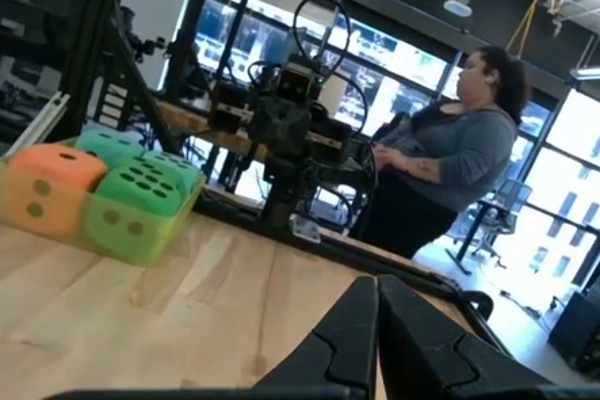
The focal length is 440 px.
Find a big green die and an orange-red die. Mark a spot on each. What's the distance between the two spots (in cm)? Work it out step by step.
Big green die: pixel (109, 145), depth ≈ 60.9 cm
Orange-red die: pixel (49, 179), depth ≈ 44.9 cm
Gap in the image plane ≈ 6.8 cm
Depth gap = 60.9 - 44.9 = 16.0 cm
Distance = √(gap in the image plane² + depth gap²) = √(6.8² + 16.0²) = 17.4 cm
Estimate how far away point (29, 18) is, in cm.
72.9
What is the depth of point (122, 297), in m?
0.430
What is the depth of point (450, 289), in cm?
82.1
